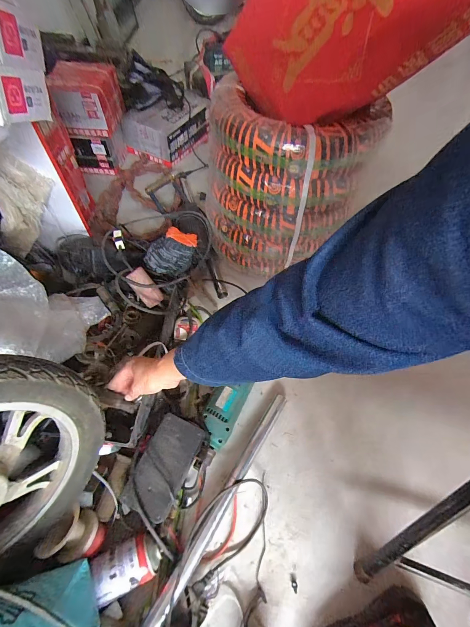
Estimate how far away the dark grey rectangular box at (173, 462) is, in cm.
52.0
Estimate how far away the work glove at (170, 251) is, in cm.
70.3
